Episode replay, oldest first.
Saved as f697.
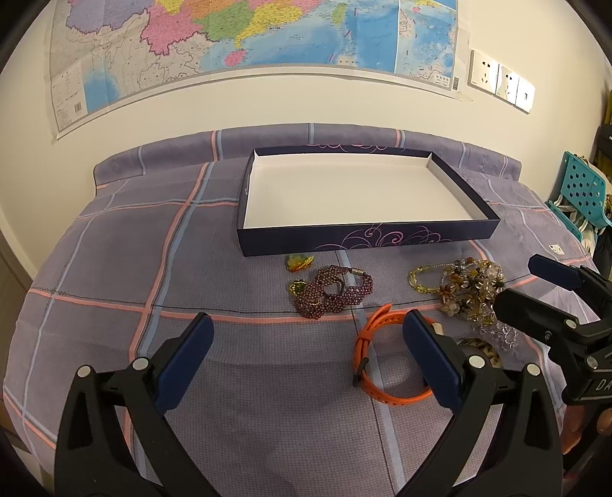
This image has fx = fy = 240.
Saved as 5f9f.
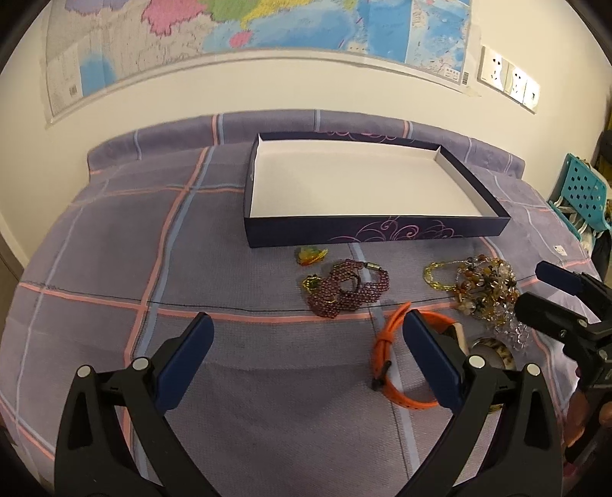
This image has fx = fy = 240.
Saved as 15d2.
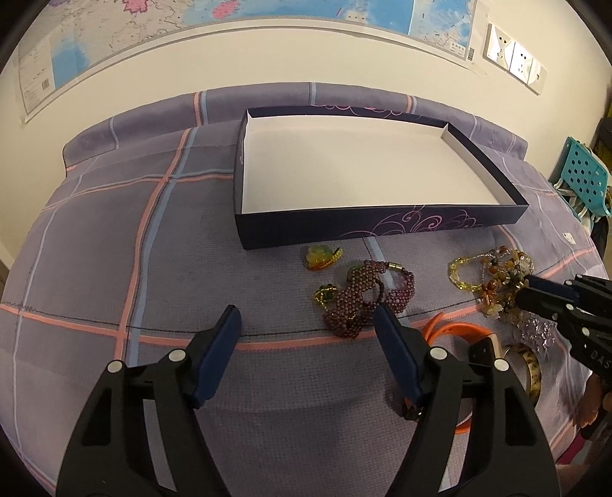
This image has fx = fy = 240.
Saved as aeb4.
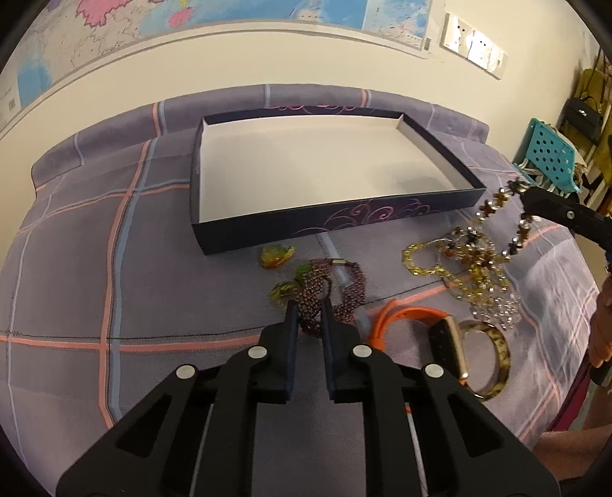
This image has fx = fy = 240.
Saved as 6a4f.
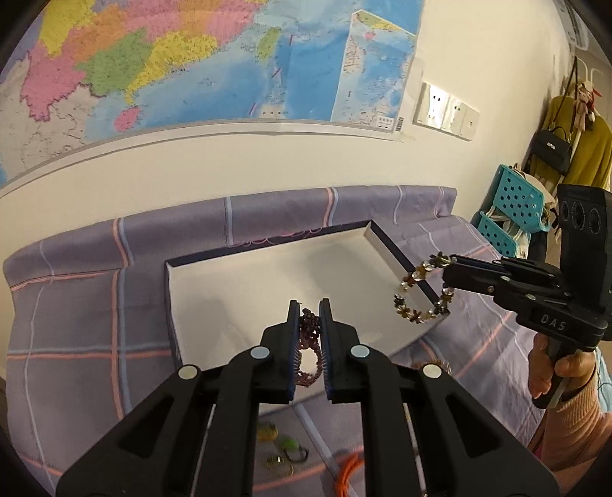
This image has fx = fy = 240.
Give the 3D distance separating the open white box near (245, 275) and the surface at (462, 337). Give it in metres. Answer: About 0.300 meters
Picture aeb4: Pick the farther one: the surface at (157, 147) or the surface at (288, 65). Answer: The surface at (288, 65)
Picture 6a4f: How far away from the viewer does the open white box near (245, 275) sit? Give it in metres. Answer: About 0.273 meters
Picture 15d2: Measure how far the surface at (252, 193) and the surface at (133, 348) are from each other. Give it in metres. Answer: About 0.144 meters
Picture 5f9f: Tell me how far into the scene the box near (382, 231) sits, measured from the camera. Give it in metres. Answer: About 0.193 meters
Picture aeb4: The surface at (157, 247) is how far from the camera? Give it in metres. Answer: About 0.151 meters
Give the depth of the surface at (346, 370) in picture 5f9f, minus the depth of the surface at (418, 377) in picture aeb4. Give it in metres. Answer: 0.061 meters
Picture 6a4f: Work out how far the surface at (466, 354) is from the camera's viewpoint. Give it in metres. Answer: About 0.233 meters
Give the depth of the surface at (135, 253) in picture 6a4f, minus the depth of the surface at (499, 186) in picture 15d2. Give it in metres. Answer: 0.061 meters
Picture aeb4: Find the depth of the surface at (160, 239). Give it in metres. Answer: About 0.156 meters
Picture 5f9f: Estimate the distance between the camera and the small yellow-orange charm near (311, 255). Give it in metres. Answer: About 0.178 meters
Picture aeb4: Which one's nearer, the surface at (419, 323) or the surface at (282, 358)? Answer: The surface at (282, 358)
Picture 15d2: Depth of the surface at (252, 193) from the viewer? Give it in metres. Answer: About 0.184 meters
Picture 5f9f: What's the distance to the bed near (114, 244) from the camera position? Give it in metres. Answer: About 0.175 meters
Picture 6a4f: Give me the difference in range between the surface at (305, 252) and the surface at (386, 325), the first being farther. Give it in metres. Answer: About 0.058 meters
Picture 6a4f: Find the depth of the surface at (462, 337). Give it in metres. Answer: About 0.251 meters
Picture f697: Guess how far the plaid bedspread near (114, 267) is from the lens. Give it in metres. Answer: About 0.184 meters
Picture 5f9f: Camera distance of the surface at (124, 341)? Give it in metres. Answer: About 0.118 meters
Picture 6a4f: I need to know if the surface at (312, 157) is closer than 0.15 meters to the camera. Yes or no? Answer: No
